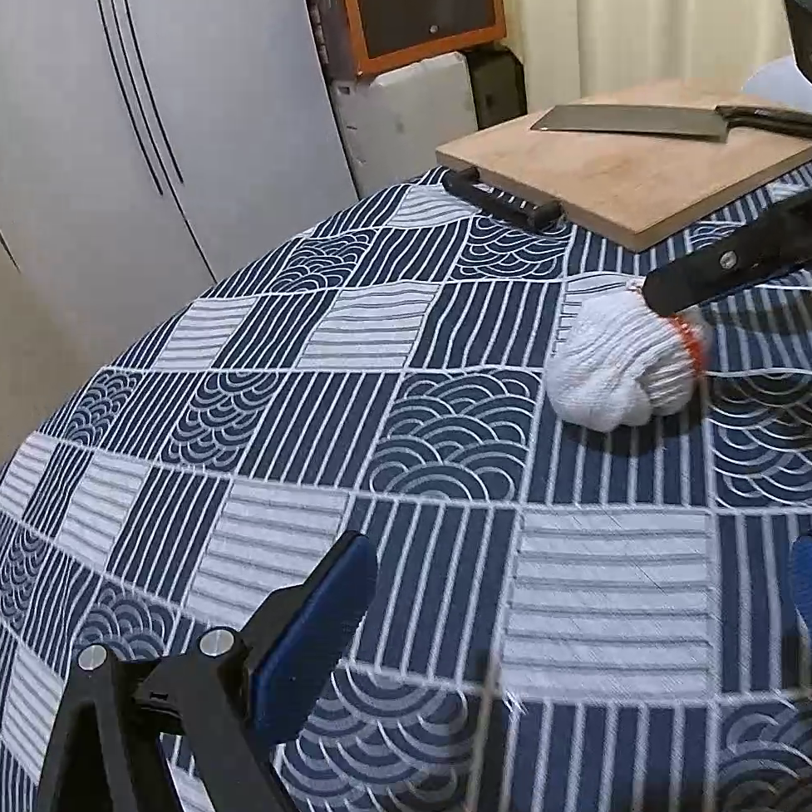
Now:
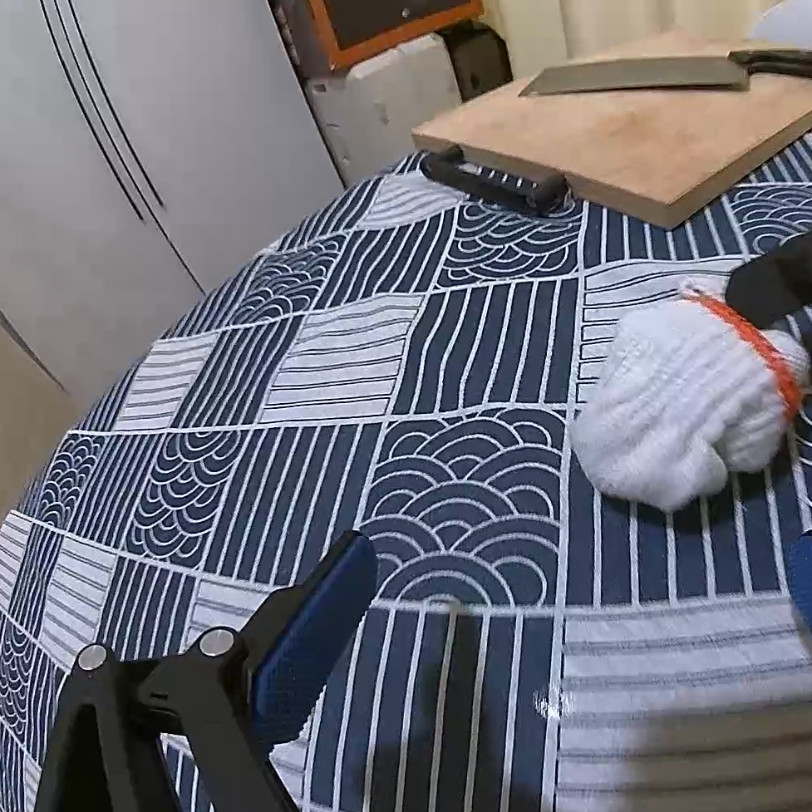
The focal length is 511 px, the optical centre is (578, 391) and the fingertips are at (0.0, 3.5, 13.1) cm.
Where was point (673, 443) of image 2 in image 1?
[610, 379]
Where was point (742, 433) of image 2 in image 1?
[659, 377]
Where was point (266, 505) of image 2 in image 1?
[298, 428]
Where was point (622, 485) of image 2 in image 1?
[574, 410]
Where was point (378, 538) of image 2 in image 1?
[391, 453]
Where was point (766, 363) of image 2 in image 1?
[677, 331]
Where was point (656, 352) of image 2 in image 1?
[602, 320]
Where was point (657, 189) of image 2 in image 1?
[632, 220]
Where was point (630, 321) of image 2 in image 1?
[589, 303]
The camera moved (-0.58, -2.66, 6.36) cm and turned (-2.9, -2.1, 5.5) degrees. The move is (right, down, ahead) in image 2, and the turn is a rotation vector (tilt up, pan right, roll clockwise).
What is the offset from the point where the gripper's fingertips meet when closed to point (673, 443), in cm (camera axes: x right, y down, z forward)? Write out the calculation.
Match in image 1: (610, 379)
Lens distortion: small
With the camera's turn undone = (610, 379) rotated by (2.9, 2.1, -5.5) degrees = (626, 349)
Disparity in y = 349 - 443 = -94 px
Pixels from centre = 349 - 391 = -42 px
Depth = (focal length * move down - pixels from centre * move ahead) / disparity = (511 * (-2.66) - (-42) * 6.36) / (-94) = (-1359.26 - (-267.12)) / (-94) = -1092.14 / (-94) = 11.6 cm
Right of the camera = (x - centre x) * depth / focal length = (673 - 578) * 11.6 / 511 = 2.2 cm
Down from the camera = (y - centre y) * depth / focal length = (443 - 391) * 11.6 / 511 = 1.2 cm
Offset = (right, down, depth) - fingertips = (2.2, 1.2, 11.6) - (0.0, 3.5, 13.1) = (2.2, -2.3, -1.5) cm
If I closed now, would that point be between the fingertips? no
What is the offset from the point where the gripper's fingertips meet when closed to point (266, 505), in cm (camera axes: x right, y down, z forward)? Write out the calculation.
Match in image 1: (298, 428)
Lens distortion: too large to triangulate
Depth ≈ 17.4 cm
Right of the camera ≈ -12.5 cm
Down from the camera ≈ 4.6 cm
Offset = (right, down, depth) - fingertips = (-12.5, 4.6, 17.4) - (0.0, 3.5, 13.1) = (-12.5, 1.1, 4.3) cm
If I closed now, would that point be between the fingertips? no
